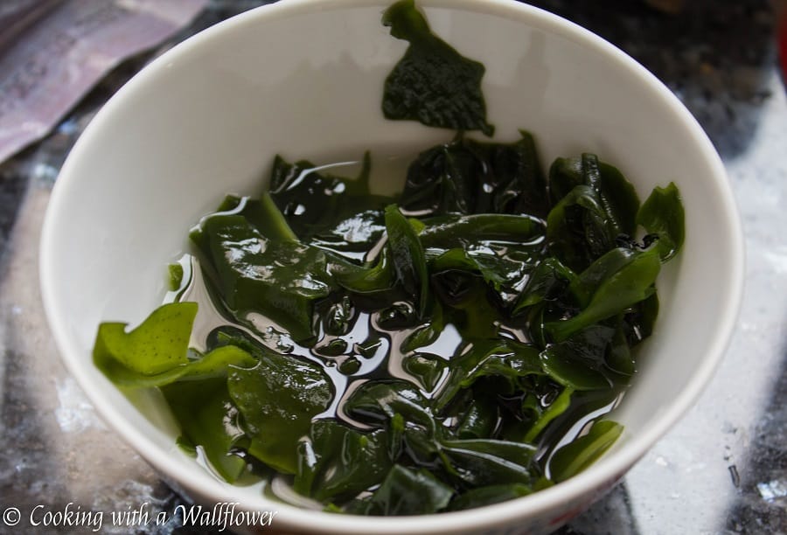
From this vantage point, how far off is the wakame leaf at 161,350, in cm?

20.6

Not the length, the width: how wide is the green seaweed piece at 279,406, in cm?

1.9

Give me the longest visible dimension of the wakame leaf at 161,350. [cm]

2.7

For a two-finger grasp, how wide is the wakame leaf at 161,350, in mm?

13

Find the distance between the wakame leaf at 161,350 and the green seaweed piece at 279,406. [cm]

2.2

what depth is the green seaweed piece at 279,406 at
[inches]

8.2

